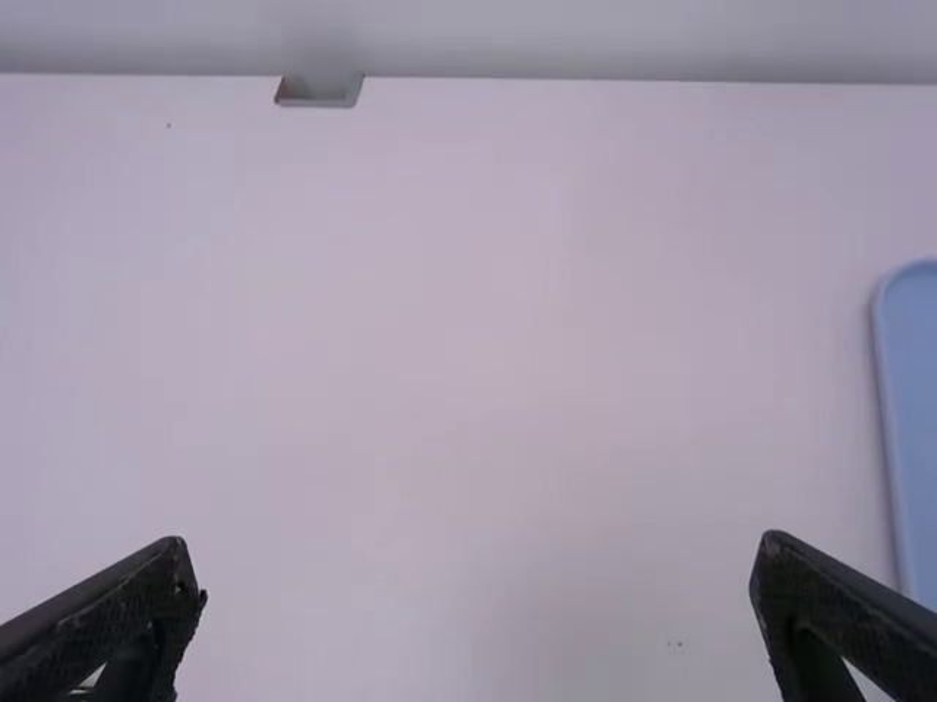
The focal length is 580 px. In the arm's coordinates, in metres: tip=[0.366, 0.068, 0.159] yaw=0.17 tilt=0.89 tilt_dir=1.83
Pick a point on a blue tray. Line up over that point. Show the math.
Blue tray: at (912, 426)
Spot straight below the gripper: (524, 602)
Offset right in the image ≈ 0.193 m
Offset up in the image ≈ 0.076 m
Image right, in the arm's axes = (cos(yaw), sin(yaw)) = (cos(0.17), sin(0.17)) = (0.986, 0.169)
Image up, in the arm's axes = (-sin(yaw), cos(yaw)) = (-0.169, 0.986)
Move = offset right × image right + offset up × image up = 0.193 × (0.986, 0.169) + 0.076 × (-0.169, 0.986) = (0.177, 0.108) m
Target = tip + move = (0.366, 0.068) + (0.177, 0.108) = (0.543, 0.176) m
Distance to move = √(0.177² + 0.108²) = 0.207 m
Lined up before the move (within 0.02 m)? 0.207 ≥ 0.02, so no
